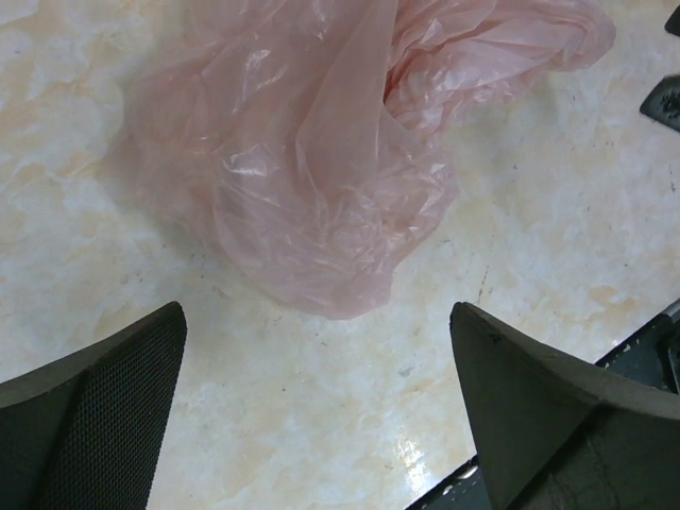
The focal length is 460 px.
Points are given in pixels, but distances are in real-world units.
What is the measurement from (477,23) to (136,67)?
14.1 centimetres

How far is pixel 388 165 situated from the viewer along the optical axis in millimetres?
164

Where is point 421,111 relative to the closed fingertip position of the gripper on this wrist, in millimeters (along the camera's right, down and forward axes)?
(34, -67, 5)

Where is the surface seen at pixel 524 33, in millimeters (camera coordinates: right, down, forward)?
(63, -76, 159)

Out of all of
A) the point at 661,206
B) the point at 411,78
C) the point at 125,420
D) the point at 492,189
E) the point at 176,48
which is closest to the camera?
the point at 125,420

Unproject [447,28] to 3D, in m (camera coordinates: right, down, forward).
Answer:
(0.035, -0.074, 0.152)

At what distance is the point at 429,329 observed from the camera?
272 millimetres

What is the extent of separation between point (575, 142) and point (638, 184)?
70 millimetres

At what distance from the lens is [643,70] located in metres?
0.34

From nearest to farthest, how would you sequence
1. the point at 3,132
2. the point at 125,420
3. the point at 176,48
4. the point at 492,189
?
the point at 125,420, the point at 3,132, the point at 176,48, the point at 492,189

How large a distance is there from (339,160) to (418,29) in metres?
0.05

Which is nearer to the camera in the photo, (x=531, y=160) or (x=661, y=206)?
(x=531, y=160)

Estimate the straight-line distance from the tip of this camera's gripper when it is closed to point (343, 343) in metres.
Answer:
0.10

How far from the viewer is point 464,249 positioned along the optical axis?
0.28 metres

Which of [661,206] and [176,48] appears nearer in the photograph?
[176,48]

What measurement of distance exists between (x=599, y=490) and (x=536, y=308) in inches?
9.85

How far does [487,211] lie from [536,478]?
0.21m

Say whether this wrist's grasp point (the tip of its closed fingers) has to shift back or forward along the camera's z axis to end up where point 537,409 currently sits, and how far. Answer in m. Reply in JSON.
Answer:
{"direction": "back", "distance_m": 0.057}

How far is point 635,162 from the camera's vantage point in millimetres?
339

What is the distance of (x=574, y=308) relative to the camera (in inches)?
12.70

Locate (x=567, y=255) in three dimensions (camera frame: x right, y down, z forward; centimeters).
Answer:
(15.3, 0.0, 31.6)

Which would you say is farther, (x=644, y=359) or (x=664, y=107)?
(x=644, y=359)

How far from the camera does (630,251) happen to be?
0.34m

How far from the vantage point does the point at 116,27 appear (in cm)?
19.1

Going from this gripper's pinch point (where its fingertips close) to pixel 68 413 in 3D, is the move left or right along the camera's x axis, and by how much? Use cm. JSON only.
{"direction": "left", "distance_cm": 4.1}

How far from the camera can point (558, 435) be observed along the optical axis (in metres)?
0.09

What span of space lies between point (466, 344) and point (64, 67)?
0.623 ft
